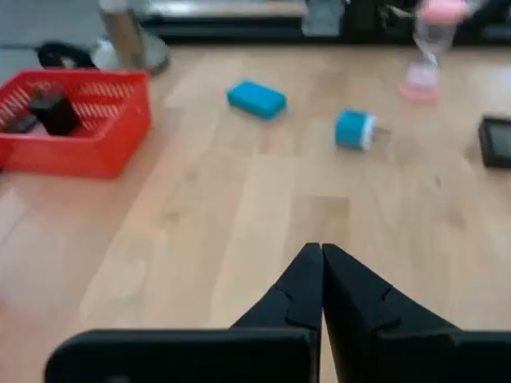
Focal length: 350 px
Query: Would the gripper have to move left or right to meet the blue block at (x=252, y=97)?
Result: Left, I think.
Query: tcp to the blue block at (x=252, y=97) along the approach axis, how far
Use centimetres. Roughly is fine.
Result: About 30 centimetres.
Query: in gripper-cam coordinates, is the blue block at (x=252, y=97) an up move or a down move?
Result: Move the hand up.
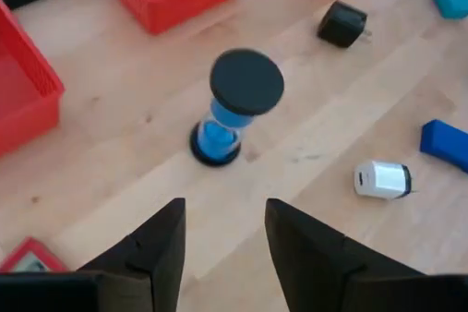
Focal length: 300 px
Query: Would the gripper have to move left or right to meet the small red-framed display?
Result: Left, I think.
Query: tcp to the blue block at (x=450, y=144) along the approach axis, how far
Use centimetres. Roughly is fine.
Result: About 19 centimetres.
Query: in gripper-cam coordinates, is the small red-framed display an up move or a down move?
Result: Move the hand down.
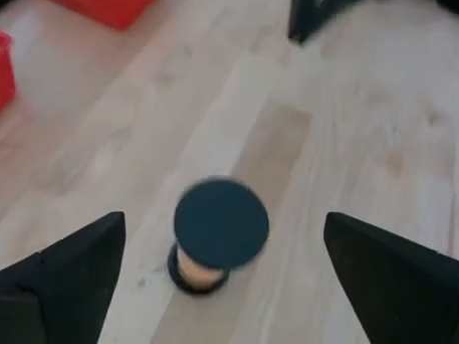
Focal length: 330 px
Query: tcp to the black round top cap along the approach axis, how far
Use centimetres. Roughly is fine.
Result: About 4 centimetres.
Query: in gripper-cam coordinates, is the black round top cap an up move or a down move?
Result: Move the hand down.
